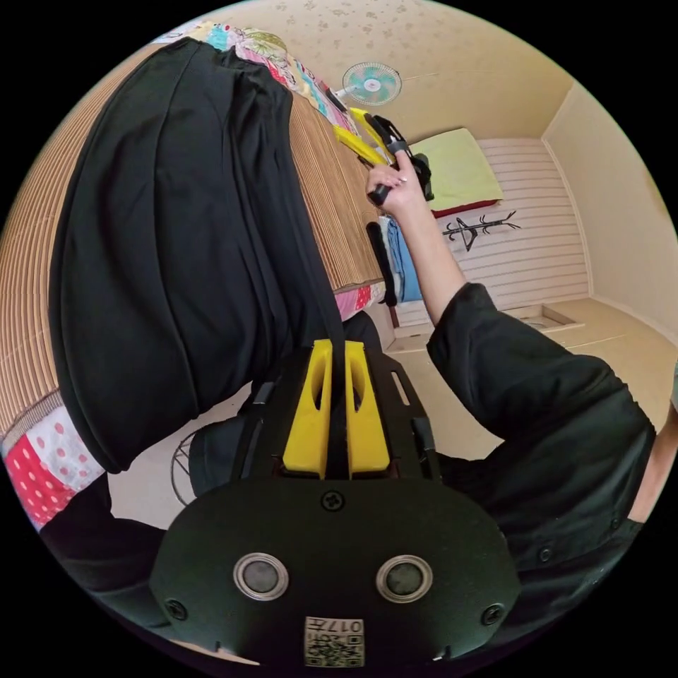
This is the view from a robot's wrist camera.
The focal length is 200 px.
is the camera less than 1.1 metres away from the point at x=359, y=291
Yes.

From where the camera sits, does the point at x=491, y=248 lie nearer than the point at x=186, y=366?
No.

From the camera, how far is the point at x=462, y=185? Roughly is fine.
1.6 metres from the camera.

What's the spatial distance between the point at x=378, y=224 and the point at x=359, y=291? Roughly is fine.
Best guess: 0.4 metres.

